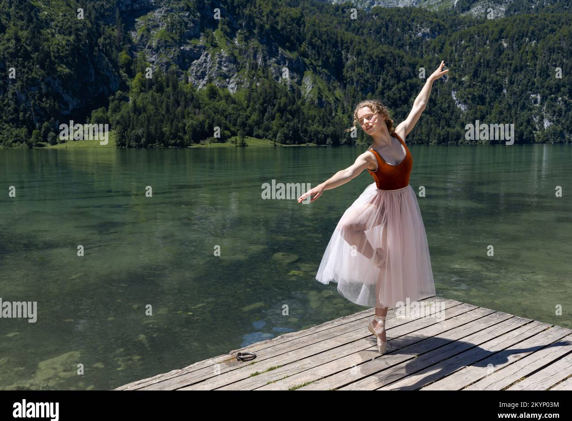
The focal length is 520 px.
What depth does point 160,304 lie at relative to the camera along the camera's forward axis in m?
13.3

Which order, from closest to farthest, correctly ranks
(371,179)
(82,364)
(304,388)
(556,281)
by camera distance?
(304,388)
(82,364)
(556,281)
(371,179)

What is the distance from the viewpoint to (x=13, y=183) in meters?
47.0

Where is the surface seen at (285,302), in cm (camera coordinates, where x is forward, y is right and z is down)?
(1353, -2, 238)

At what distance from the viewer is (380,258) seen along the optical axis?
738 centimetres

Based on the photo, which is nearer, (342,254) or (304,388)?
(304,388)

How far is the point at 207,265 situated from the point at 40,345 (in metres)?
7.03

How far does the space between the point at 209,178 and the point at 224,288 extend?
39.8 m

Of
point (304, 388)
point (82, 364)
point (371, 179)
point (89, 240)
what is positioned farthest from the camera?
point (371, 179)

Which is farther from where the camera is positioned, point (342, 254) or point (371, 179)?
point (371, 179)

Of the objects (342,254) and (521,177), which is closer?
(342,254)

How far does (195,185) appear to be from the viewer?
152 ft

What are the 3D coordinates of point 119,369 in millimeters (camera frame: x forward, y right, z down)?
(9742, -3113, 2968)

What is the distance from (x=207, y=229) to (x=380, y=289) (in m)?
17.2

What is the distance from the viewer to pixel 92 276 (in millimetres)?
15763

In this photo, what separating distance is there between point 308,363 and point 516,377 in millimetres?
2691

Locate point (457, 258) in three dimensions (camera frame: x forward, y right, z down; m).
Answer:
(18.41, 6.04, 1.68)

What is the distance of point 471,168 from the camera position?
7259 centimetres

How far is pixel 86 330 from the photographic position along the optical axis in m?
11.5

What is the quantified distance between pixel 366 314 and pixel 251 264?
826cm

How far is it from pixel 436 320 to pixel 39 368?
24.1ft

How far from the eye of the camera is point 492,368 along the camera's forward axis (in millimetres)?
6985
